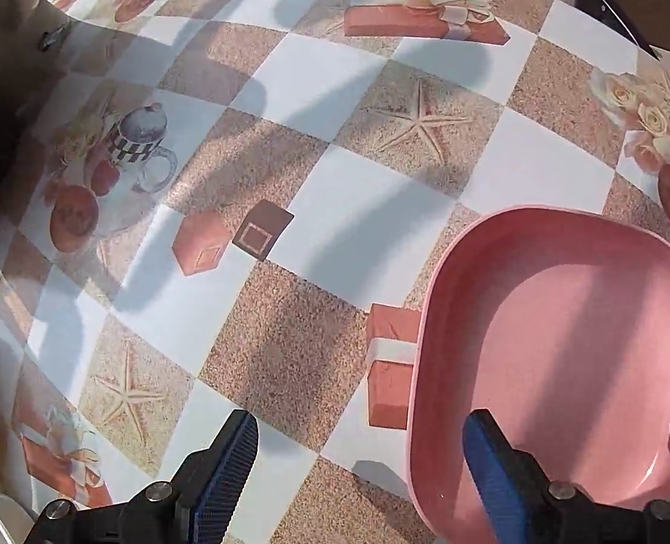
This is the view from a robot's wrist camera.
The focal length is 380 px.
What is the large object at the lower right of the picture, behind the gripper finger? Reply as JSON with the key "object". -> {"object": "pink dish"}
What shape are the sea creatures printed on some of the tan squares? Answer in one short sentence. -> They are star-shaped, with five arms.
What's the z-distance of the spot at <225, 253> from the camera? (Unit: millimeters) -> 215 mm
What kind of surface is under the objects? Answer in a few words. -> A checkered, printed table covering
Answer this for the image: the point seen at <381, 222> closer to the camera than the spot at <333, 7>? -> yes
